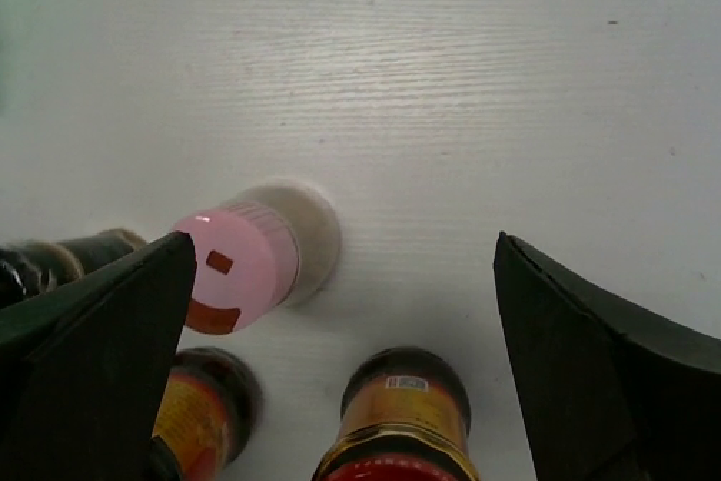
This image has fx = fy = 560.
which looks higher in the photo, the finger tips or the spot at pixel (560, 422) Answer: the finger tips
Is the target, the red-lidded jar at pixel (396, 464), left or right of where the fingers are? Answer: right
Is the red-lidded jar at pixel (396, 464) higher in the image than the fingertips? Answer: no
